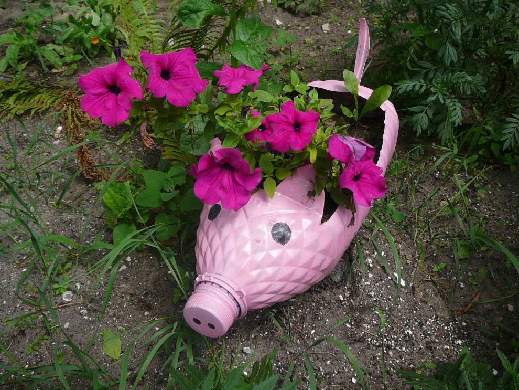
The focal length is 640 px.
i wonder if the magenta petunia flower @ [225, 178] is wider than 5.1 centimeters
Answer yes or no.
Yes
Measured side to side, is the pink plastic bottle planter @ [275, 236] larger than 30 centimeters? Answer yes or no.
No
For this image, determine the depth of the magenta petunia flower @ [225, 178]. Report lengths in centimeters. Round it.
63
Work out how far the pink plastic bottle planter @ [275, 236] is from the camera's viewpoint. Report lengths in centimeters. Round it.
64
